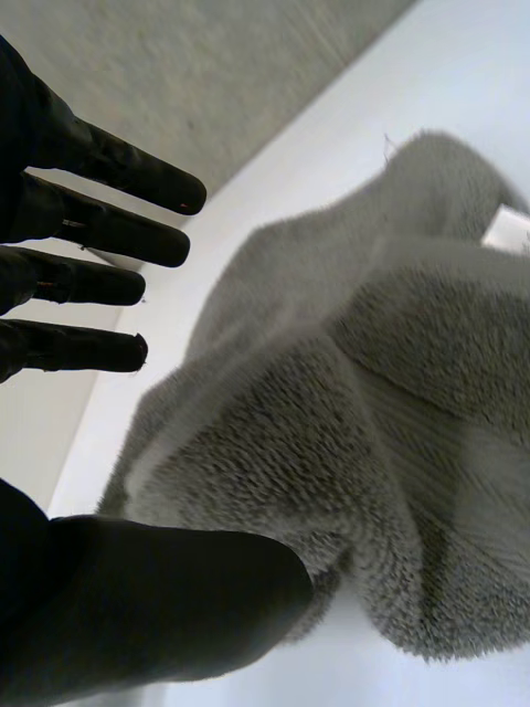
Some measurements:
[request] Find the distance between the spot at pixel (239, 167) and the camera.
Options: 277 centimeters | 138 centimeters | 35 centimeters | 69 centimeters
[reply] 69 centimeters
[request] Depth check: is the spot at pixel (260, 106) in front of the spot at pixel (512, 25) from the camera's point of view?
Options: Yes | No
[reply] No
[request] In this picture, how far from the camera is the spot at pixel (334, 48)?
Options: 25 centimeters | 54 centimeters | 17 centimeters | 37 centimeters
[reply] 54 centimeters
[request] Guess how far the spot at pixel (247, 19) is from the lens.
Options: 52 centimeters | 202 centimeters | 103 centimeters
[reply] 52 centimeters
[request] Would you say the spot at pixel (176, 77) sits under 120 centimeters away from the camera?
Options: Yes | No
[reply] Yes
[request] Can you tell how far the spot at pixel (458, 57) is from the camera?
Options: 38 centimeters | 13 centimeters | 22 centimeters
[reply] 38 centimeters
